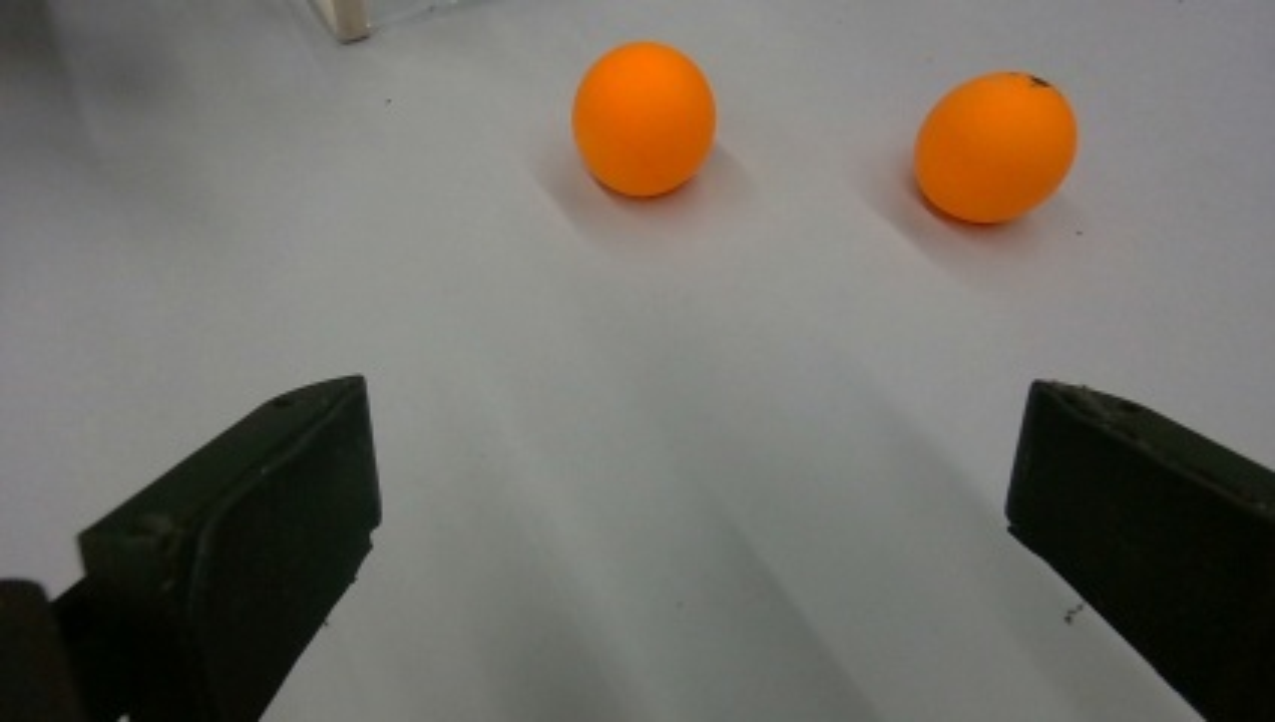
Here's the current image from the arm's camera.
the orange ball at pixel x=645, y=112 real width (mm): 38
